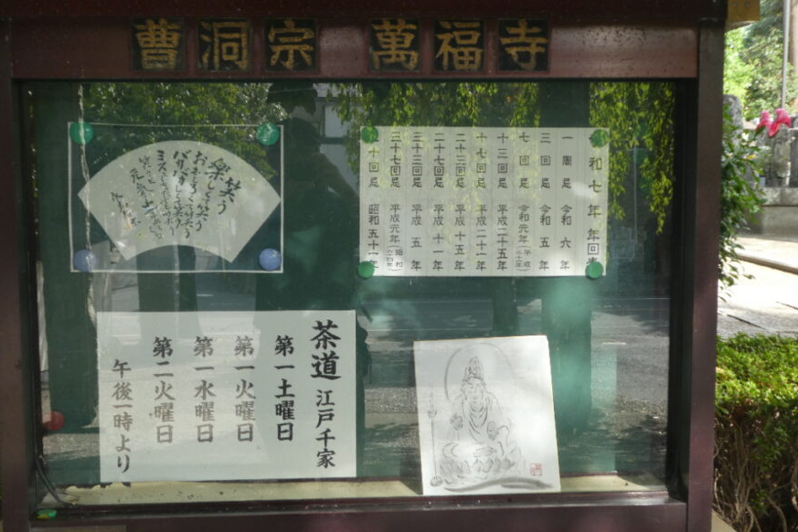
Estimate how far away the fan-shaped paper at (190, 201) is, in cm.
169.6
